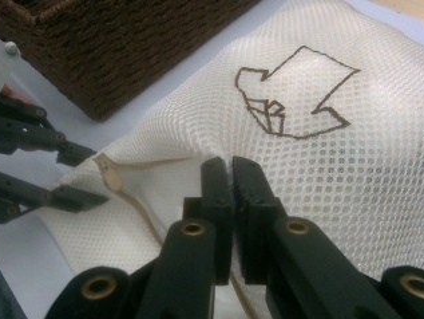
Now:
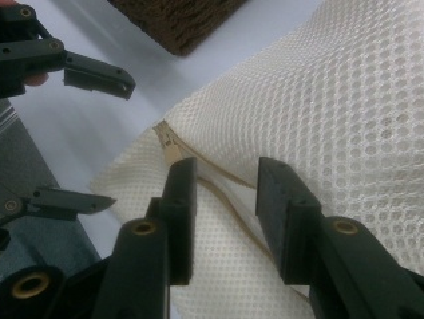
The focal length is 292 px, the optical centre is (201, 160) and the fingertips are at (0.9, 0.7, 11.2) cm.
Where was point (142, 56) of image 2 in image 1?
[67, 120]
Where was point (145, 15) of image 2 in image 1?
[70, 89]
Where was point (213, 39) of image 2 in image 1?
[125, 109]
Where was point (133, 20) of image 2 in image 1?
[61, 92]
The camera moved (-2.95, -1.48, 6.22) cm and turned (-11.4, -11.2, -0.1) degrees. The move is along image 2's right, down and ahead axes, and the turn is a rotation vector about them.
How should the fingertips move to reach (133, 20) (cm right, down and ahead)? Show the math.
Match in image 1: (61, 92)
Lens distortion: small
Corrected for the turn = (61, 92) rotated by (11.4, 11.2, 0.1) degrees = (120, 34)
Parallax in y = 34 - 20 = 14 px
Pixels from centre = 34 - 160 = -126 px
Depth = (focal length * move down - pixels from centre * move ahead) / parallax = (292 * (-1.48) - (-126) * 6.22) / 14 = (-432.16 - (-783.72)) / 14 = 351.56 / 14 = 25.1 cm
Right of the camera = (x - centre x) * depth / focal length = (133 - 201) * 25.1 / 292 = -5.8 cm
Down from the camera = (y - centre y) * depth / focal length = (20 - 160) * 25.1 / 292 = -12.0 cm
Offset = (right, down, depth) - fingertips = (-5.8, -12.0, 25.1) - (0.9, 0.7, 11.2) = (-6.7, -12.7, 13.9) cm
Between the fingers? no
